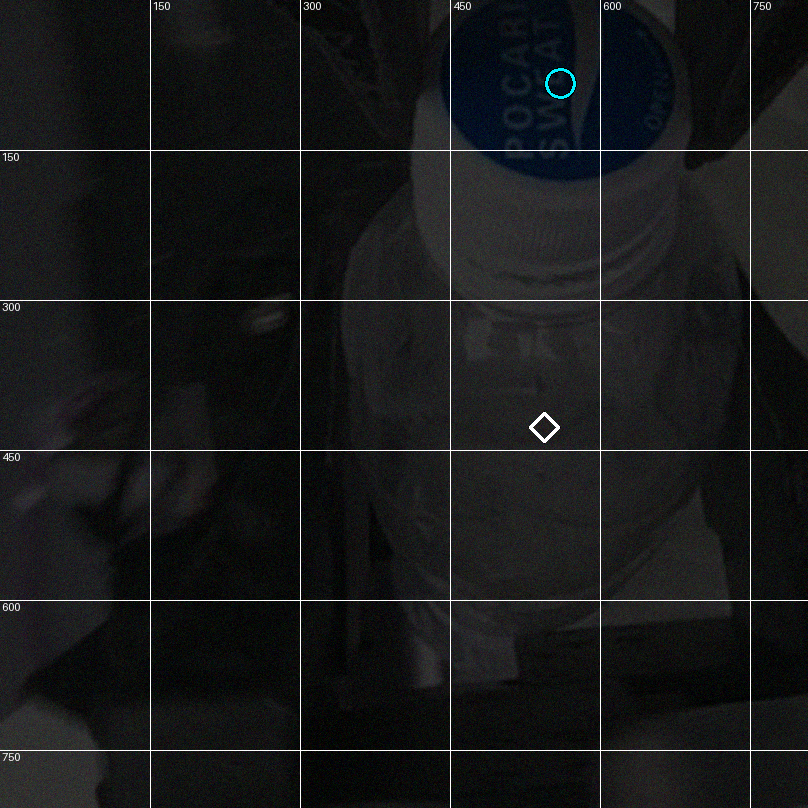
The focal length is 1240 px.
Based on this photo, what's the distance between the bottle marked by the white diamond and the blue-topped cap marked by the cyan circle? 53 mm
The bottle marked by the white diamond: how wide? 58 mm
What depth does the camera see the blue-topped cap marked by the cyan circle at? 129 mm
